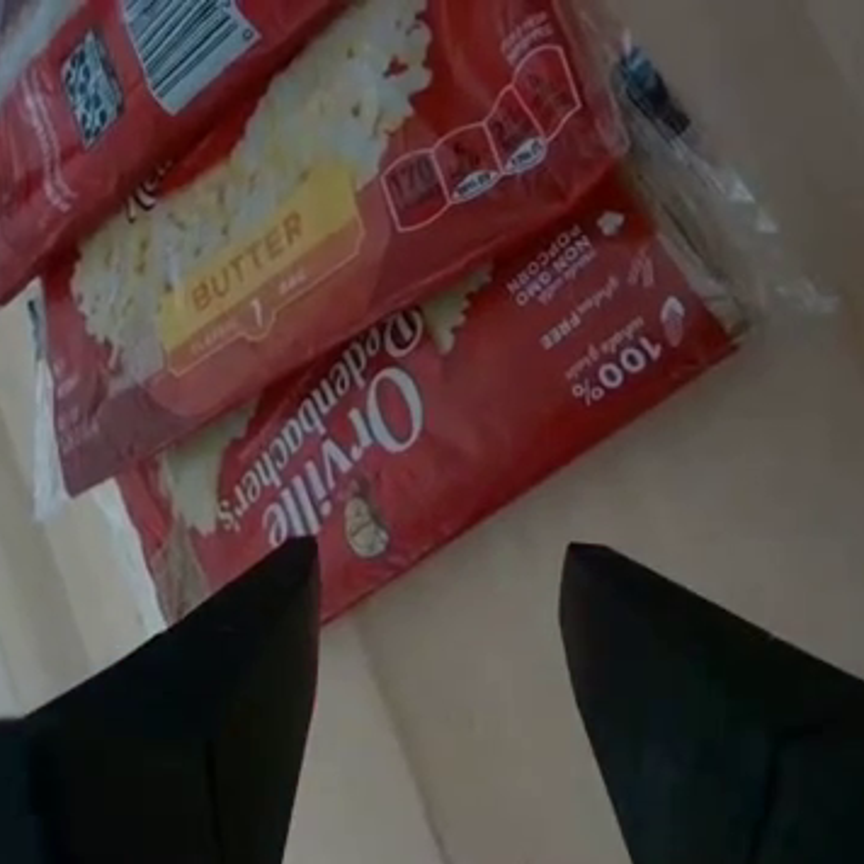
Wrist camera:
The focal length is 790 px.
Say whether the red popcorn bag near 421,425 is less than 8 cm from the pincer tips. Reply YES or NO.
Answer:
YES
